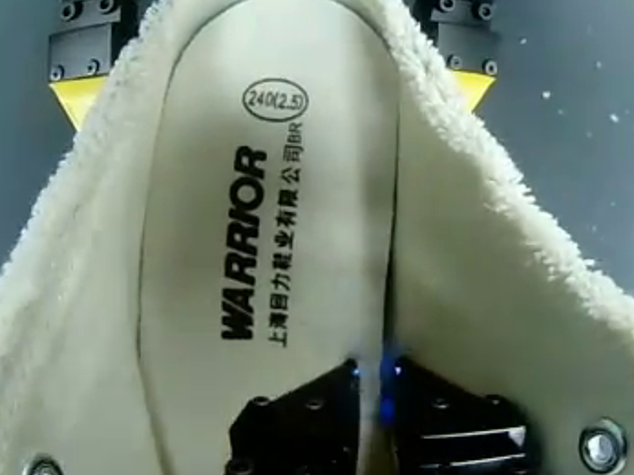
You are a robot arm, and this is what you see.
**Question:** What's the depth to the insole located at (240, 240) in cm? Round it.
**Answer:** 10 cm.

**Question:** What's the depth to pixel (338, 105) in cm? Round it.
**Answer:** 10 cm.

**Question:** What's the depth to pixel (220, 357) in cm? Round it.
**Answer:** 10 cm.

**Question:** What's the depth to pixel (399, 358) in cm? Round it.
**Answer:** 10 cm.

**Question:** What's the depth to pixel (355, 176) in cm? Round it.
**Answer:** 10 cm.

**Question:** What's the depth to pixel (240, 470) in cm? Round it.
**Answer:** 7 cm.

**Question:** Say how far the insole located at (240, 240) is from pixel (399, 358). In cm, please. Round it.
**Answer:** 5 cm.

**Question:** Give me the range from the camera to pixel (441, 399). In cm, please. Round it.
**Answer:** 8 cm.

